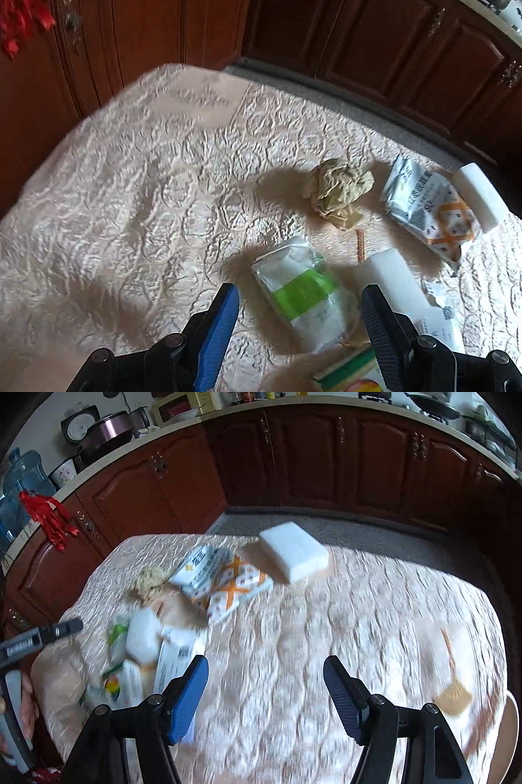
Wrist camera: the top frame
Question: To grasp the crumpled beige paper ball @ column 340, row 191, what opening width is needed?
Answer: approx. 1.8 in

